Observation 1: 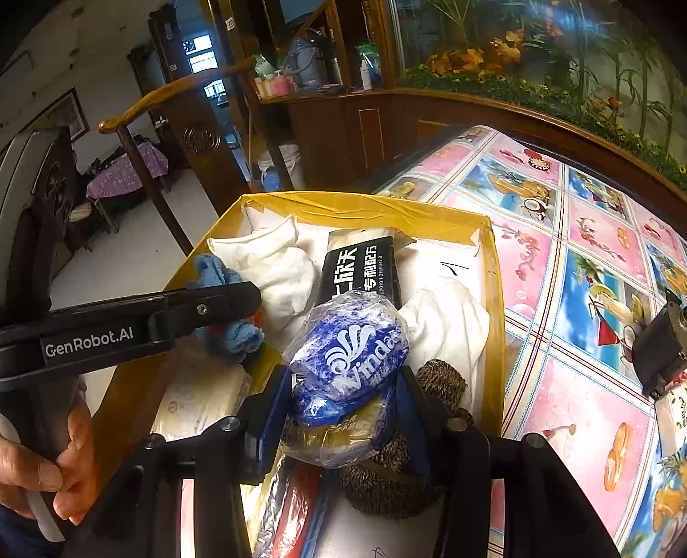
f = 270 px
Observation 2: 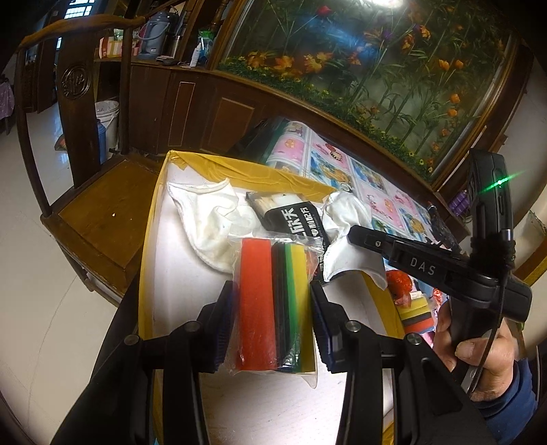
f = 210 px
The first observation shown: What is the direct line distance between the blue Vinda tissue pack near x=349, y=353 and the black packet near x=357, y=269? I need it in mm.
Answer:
Approx. 72 mm.
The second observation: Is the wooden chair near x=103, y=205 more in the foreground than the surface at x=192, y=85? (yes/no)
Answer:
Yes.
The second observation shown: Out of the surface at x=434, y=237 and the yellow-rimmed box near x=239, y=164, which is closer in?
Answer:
The yellow-rimmed box near x=239, y=164.
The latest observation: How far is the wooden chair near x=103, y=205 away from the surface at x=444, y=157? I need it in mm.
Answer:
Approx. 2025 mm.
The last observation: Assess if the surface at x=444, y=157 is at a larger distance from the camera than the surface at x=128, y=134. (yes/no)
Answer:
Yes.
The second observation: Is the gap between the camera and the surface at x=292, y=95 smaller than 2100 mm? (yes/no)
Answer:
Yes.
